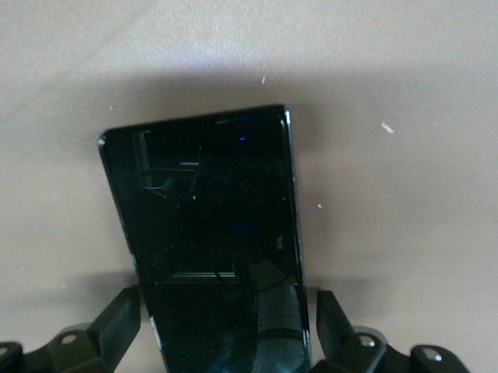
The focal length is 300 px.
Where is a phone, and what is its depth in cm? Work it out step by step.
Pixel: (203, 186)
Edge pixels: (131, 253), (299, 237)
Apparent size = √((299 − 131)² + (253 − 237)²) = 169 px
True size ≈ 6.9 cm
Depth = focal length × true size / apparent size = 300 × 6.9 / 169 = 12.2 cm
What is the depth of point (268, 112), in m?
0.106
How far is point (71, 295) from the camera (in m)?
0.146
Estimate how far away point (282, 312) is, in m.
0.132
